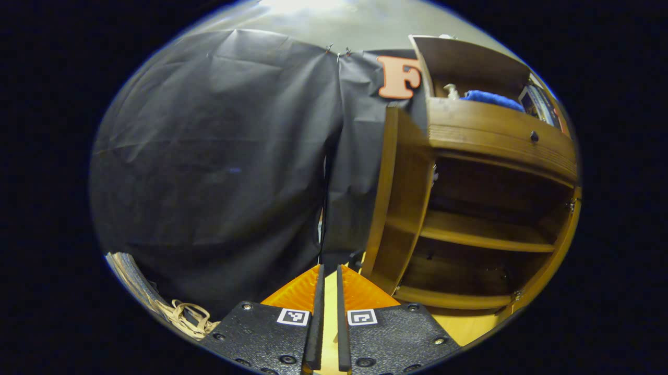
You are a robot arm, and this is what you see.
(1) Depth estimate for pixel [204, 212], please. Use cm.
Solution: 36.7 cm
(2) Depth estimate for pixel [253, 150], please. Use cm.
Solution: 46.6 cm
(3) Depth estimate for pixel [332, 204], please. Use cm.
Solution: 73.7 cm
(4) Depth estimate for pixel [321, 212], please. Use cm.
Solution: 75.9 cm
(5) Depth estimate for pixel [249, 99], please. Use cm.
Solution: 44.2 cm
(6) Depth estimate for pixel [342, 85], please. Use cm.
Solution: 71.6 cm
